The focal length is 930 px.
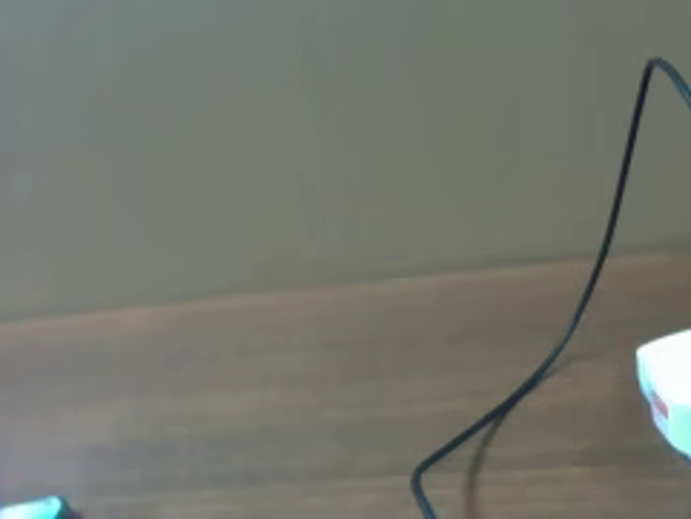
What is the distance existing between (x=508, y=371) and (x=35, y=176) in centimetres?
38.2

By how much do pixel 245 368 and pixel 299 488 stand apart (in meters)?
0.15

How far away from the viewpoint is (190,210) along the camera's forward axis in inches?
27.11

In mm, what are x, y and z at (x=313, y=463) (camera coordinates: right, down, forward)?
(-14, 101, 472)

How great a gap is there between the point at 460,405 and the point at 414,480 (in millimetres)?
62

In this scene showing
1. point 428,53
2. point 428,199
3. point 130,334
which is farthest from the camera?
point 130,334

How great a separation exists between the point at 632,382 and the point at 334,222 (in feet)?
0.88

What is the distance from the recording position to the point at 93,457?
1.763 feet

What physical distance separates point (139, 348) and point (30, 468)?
0.423ft

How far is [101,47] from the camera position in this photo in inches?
25.82

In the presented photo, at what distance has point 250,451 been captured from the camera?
0.50m

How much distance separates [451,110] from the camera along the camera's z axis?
23.78 inches

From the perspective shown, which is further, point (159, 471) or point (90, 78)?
point (90, 78)

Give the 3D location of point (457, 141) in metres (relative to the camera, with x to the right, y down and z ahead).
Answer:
(0.074, -0.077, 0.612)

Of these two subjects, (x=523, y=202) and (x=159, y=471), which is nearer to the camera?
(x=159, y=471)

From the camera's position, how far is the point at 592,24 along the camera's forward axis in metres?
0.56

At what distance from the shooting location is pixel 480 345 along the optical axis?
21.12 inches

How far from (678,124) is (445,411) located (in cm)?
24.2

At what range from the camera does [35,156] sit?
27.75 inches

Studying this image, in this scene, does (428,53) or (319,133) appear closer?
(428,53)

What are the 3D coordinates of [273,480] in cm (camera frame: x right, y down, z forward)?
(-3.3, 10.8, 46.9)

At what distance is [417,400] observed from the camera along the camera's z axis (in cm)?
50.1

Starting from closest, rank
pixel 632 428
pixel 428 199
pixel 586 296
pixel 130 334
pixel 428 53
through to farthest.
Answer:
pixel 632 428
pixel 586 296
pixel 428 53
pixel 428 199
pixel 130 334
